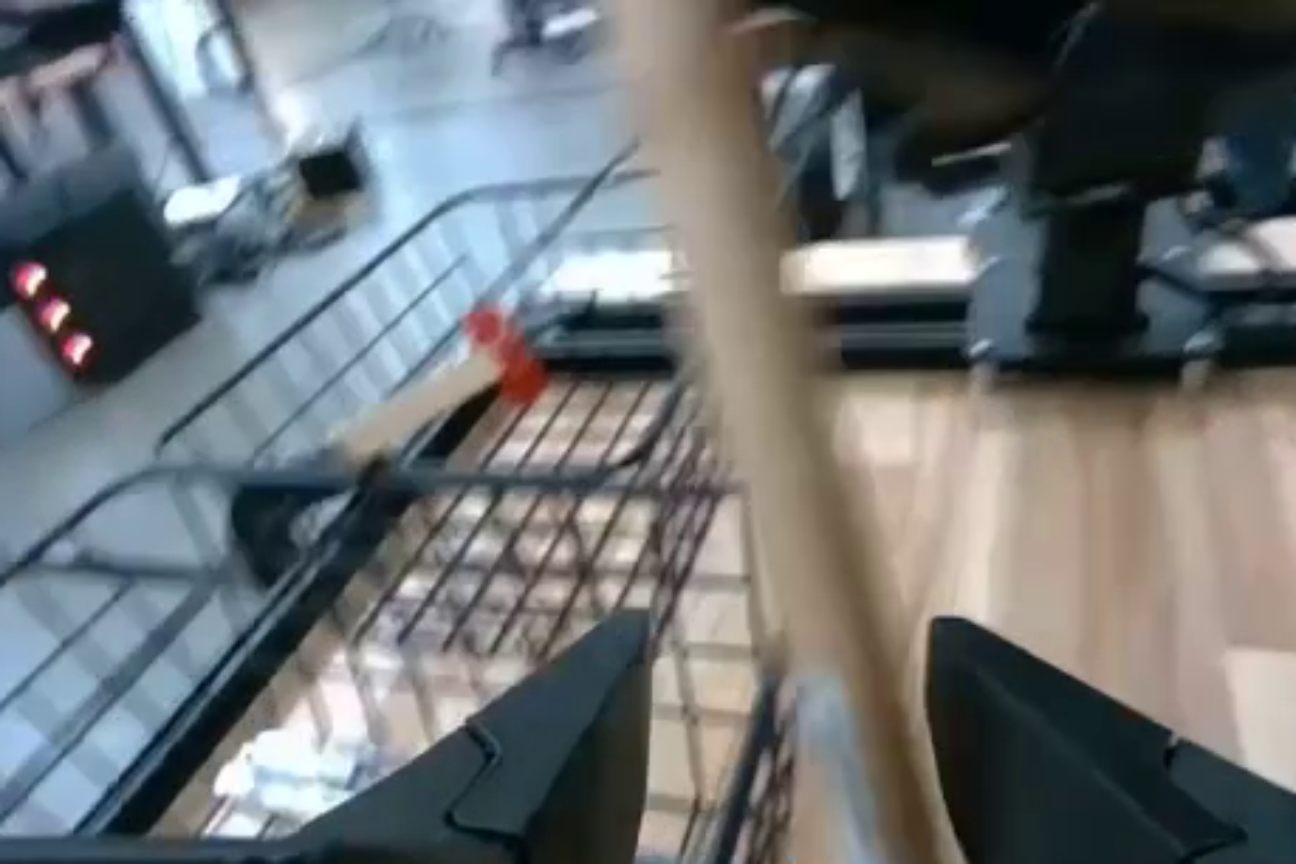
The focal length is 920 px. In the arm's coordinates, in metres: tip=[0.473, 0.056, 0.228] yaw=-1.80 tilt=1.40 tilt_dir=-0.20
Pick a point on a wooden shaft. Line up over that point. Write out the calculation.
Wooden shaft: pixel (763, 447)
Spot straight below the gripper: (797, 672)
Gap right in the image ≈ 0.000 m
Gap up in the image ≈ -0.008 m, ignoring height (the point only appears above the landing spot because of the viewpoint)
Image right, in the arm's axes = (cos(yaw), sin(yaw)) = (cos(-1.80), sin(-1.80)) = (-0.227, -0.974)
Image up, in the arm's axes = (-sin(yaw), cos(yaw)) = (0.974, -0.227)
Move = gap right × image right + gap up × image up = 0.000 × (-0.227, -0.974) + (-0.008) × (0.974, -0.227) = (-0.008, 0.002) m
Target = tip + move = (0.473, 0.056) + (-0.008, 0.002) = (0.465, 0.058) m
Distance to move = √((-0.008)² + 0.002²) = 0.008 m
Lined up before moving (within 0.02 m)? 0.008 < 0.02, so yes
